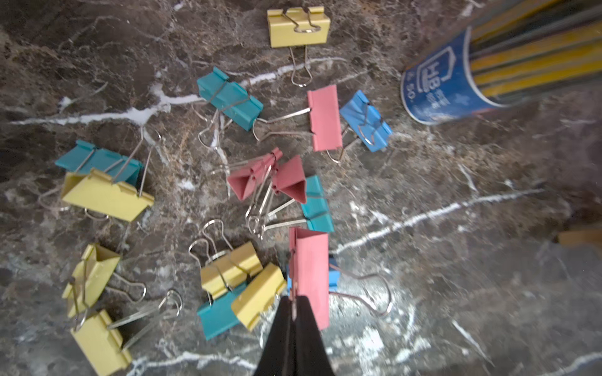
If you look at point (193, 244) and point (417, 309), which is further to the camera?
point (417, 309)

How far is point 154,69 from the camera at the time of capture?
0.602ft

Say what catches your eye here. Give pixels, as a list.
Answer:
- pink clip (309,273)

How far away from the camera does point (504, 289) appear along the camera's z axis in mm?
246

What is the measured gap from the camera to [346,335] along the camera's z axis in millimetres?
228

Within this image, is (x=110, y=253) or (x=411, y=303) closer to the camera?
(x=110, y=253)

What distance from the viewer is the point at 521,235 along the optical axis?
24.2cm

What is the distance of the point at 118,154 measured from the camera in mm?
182

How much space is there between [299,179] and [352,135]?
0.09m

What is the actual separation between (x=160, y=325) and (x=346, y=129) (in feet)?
0.83

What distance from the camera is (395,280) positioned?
0.23m

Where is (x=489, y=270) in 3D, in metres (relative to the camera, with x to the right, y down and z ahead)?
(0.225, 0.090, 0.242)

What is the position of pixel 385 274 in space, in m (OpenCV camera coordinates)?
(0.099, 0.088, 0.227)

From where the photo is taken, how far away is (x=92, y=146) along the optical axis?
0.18 m

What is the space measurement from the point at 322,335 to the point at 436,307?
241mm

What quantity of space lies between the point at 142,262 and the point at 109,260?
0.02 metres

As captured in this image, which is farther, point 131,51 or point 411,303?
point 411,303

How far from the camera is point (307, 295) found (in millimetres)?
106
